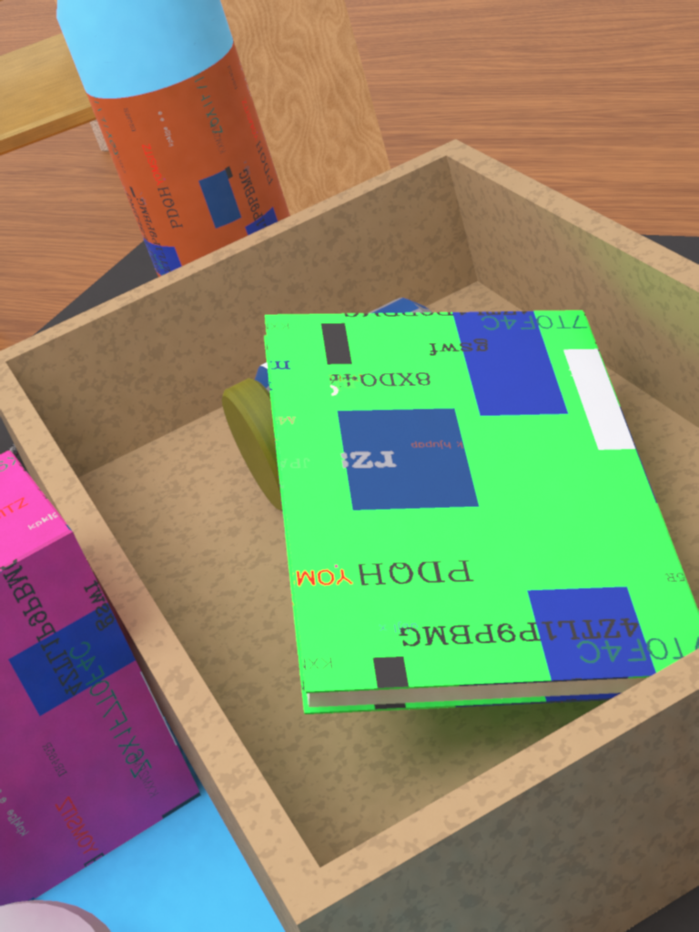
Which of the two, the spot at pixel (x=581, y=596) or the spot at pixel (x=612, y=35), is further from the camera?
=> The spot at pixel (x=612, y=35)
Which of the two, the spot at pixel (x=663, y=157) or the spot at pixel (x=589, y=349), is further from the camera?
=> The spot at pixel (x=663, y=157)
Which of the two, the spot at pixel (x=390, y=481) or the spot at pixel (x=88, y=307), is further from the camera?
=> The spot at pixel (x=88, y=307)
